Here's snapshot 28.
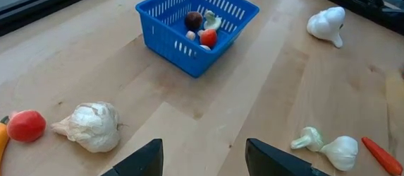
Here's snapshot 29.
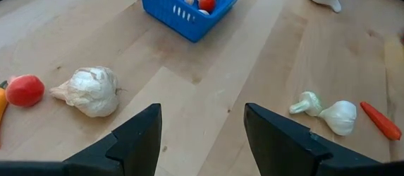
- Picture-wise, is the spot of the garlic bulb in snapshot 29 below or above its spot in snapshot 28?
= above
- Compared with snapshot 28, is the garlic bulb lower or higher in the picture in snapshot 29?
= higher
